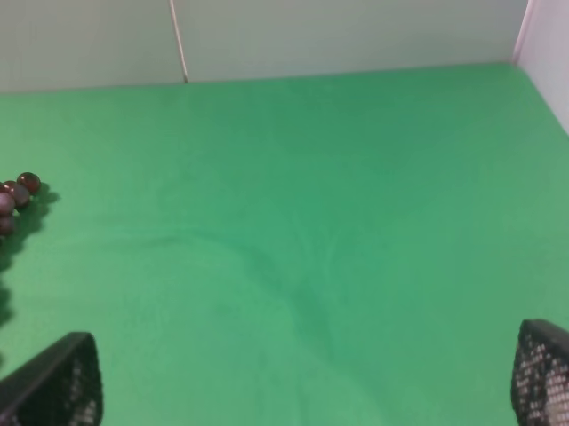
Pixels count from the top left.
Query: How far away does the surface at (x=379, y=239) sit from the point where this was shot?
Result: About 46.9cm.
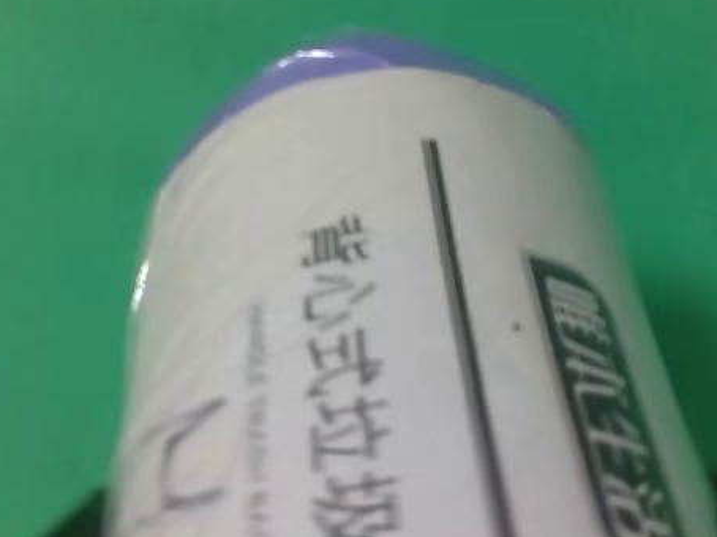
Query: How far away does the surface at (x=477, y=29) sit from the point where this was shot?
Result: About 19.8cm.
